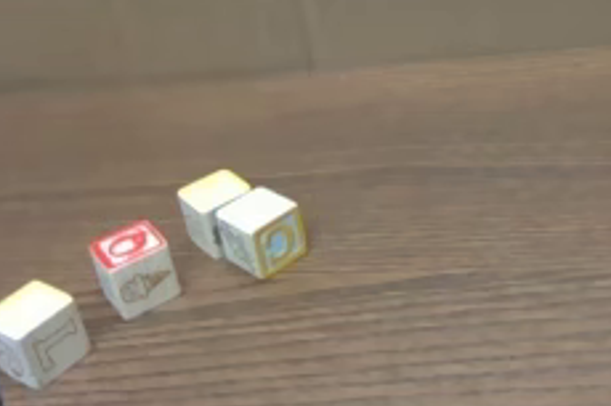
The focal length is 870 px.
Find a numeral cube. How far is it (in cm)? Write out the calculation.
Pixel: (261, 232)
Endpoints: (244, 198), (280, 269)
Span in pixels = √((280 − 244)² + (269 − 198)²) = 80 px
Real span ≈ 3.9 cm
Depth = focal length × real span ÷ span in pixels = 870 × 3.9 ÷ 80 = 42.4 cm
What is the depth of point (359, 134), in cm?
54.8
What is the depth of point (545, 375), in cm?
34.1
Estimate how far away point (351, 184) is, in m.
0.491
